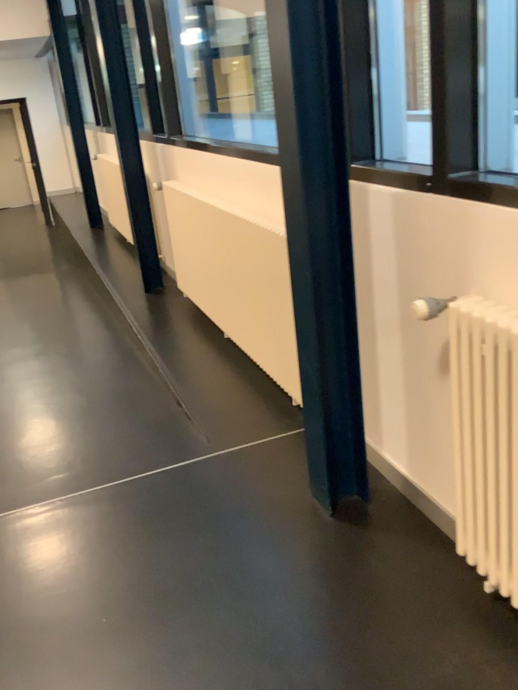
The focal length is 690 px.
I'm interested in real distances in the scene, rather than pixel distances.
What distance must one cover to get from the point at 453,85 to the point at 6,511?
211 centimetres

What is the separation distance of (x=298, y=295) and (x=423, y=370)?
0.45 m

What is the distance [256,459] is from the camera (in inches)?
109

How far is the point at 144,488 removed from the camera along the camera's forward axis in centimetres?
266

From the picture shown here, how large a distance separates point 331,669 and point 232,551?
57 centimetres

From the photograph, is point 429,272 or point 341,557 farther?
point 341,557

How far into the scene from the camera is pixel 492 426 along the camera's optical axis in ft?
5.46

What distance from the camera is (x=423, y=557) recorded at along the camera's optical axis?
83.1 inches

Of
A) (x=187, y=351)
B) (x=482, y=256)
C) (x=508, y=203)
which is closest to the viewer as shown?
(x=508, y=203)

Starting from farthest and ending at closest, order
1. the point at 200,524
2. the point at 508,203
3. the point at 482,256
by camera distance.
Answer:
the point at 200,524, the point at 482,256, the point at 508,203

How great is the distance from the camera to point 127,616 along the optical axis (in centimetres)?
201

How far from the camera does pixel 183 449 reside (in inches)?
116

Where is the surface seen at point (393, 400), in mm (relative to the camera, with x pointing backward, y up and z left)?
(-2385, -189, -461)

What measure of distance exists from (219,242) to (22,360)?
1.70 m

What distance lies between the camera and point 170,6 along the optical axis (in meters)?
4.55

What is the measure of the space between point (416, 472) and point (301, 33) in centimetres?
142

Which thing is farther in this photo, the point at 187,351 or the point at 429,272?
the point at 187,351

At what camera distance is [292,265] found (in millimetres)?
2140

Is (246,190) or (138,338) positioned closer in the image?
(246,190)

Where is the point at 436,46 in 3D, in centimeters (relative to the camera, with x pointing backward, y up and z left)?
(-176, 77, -45)

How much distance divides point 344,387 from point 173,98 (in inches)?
125

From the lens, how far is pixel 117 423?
3.29 m

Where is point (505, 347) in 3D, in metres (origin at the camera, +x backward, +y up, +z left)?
(-1.55, -0.01, -0.55)
